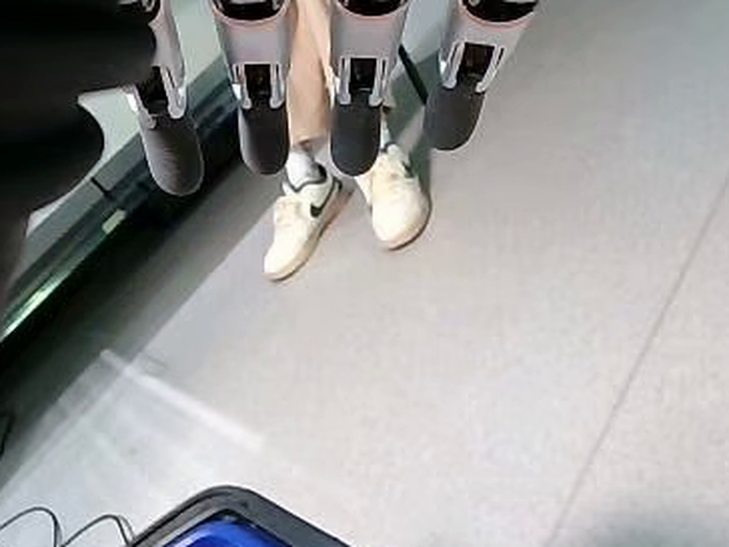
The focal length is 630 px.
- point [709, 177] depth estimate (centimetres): 82.3
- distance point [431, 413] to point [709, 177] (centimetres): 44.1
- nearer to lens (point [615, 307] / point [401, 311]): point [615, 307]
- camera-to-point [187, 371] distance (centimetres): 112.9
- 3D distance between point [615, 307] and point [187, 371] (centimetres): 73.1
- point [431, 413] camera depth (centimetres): 78.1
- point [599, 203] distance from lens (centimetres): 88.7
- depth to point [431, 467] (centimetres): 72.2
